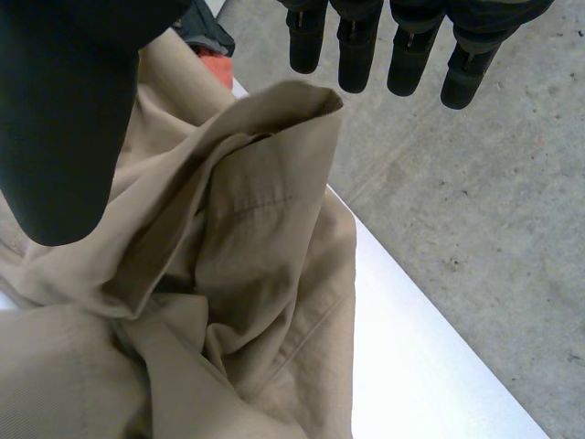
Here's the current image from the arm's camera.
I need to know which is nearer the camera, point 363,251 or point 414,395. point 414,395
Work out how far point 447,401 is from point 375,254. I need it in cm. Number only. 23.7
Along the viewing direction, how far away is point 462,269 (cm)? Number only. 60.1
What's the distance to point 375,254 from the camera position (cm)? Number only. 60.2
Which lies at the greater depth: point 377,183 or point 491,267? point 377,183
